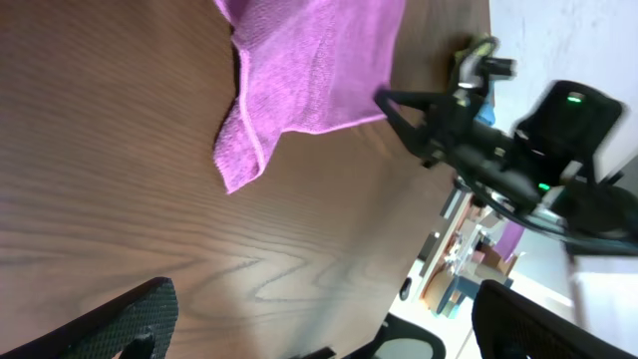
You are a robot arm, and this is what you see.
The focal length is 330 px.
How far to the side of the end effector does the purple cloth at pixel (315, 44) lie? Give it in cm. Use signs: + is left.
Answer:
+0.5
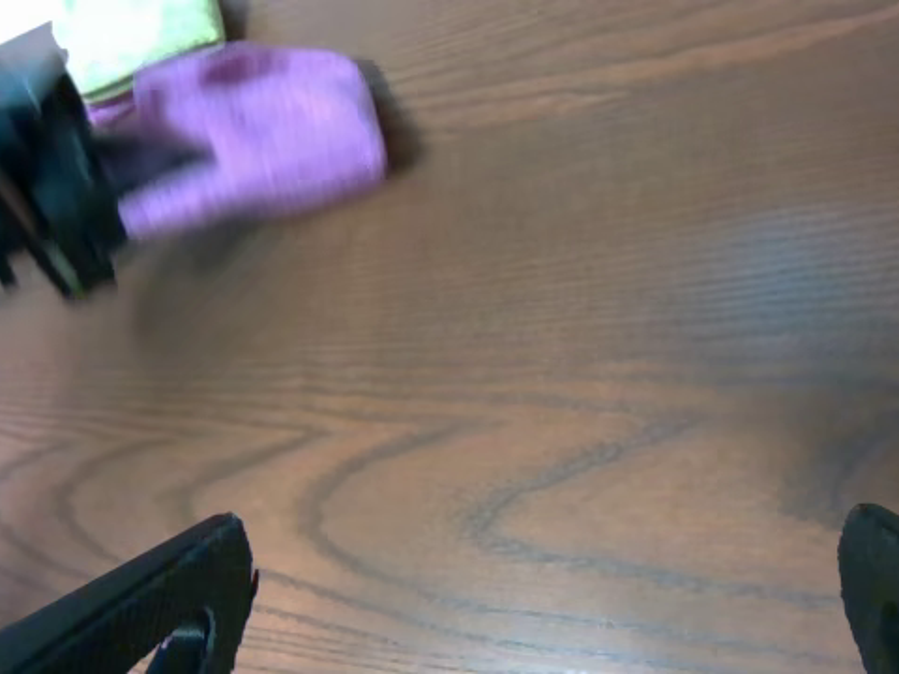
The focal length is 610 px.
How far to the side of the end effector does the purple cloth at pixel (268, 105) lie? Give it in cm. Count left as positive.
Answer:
+15.6
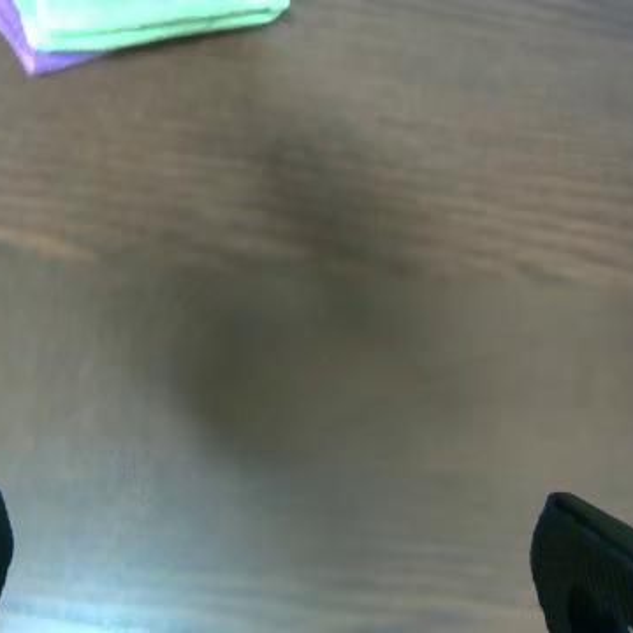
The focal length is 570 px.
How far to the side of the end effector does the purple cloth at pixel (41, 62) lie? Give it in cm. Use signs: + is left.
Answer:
+13.1
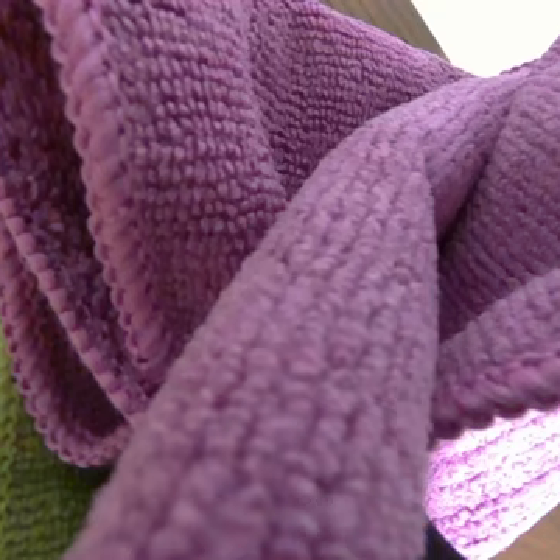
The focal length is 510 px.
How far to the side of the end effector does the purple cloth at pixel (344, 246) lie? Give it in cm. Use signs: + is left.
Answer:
-0.6
